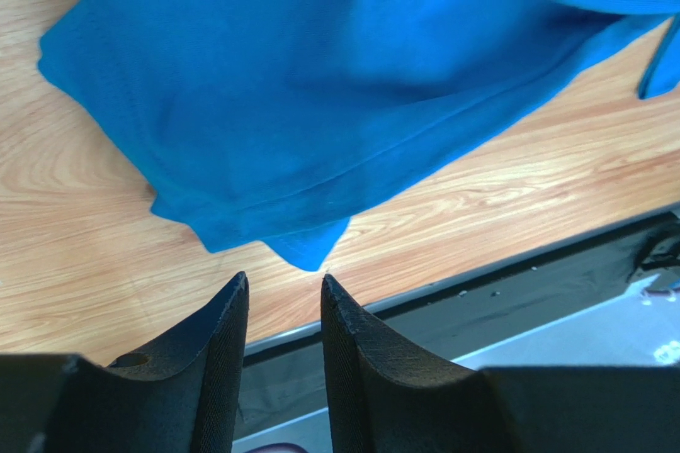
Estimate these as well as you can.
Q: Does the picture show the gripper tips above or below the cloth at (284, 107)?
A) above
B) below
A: B
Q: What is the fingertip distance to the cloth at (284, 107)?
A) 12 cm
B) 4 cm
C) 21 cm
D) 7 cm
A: D
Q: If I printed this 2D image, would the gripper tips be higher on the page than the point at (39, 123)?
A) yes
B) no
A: B
